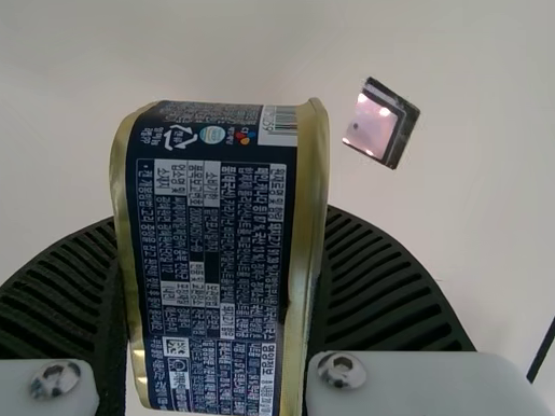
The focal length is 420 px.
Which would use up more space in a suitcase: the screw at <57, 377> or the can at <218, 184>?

the can

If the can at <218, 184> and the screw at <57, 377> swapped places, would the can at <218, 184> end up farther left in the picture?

yes

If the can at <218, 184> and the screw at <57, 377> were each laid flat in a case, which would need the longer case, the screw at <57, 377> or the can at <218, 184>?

the can

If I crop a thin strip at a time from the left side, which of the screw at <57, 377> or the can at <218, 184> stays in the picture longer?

the can

